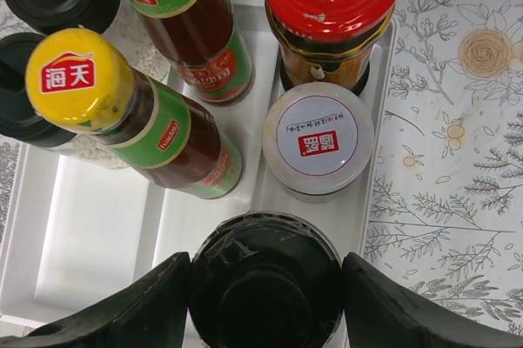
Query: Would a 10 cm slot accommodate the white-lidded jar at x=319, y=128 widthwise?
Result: yes
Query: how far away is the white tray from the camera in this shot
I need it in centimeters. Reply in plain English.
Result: The white tray lies at roughly 31.9 cm from the camera.
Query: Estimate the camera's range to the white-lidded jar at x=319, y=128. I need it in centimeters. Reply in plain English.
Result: In camera coordinates, the white-lidded jar at x=319, y=128 has a depth of 20.4 cm.
